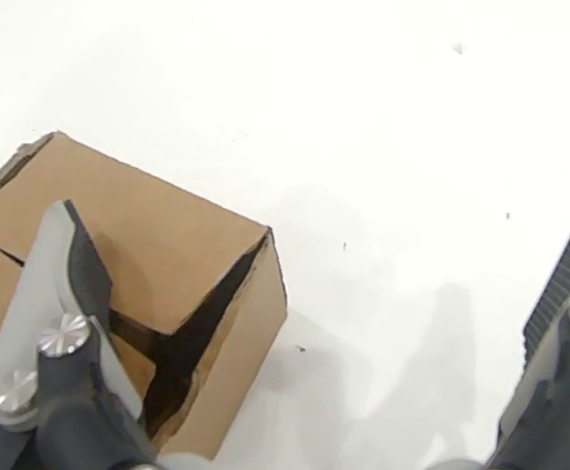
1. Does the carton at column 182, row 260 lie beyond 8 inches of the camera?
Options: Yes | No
No
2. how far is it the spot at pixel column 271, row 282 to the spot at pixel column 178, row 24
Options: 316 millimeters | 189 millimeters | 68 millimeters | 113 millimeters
189 millimeters
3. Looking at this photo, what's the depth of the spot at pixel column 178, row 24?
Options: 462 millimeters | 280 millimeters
280 millimeters
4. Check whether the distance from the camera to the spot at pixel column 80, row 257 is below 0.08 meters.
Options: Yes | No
No
